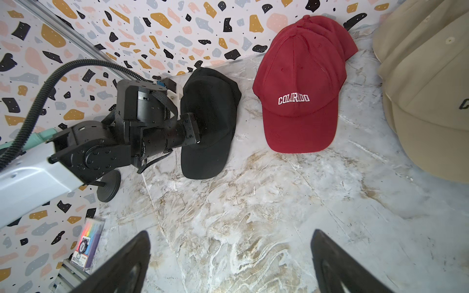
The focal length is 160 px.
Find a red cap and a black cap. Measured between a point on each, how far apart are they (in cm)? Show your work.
Red cap: at (302, 74), depth ≈ 33.9 cm
Black cap: at (210, 99), depth ≈ 45.6 cm
Gap across the image ≈ 20.4 cm
Depth gap = 45.6 - 33.9 = 11.7 cm
Straight-line distance = √(gap across the image² + depth gap²) = √(20.4² + 11.7²) = 23.5 cm
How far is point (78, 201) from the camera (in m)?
0.644
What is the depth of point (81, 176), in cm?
22.5
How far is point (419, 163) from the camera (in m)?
0.267
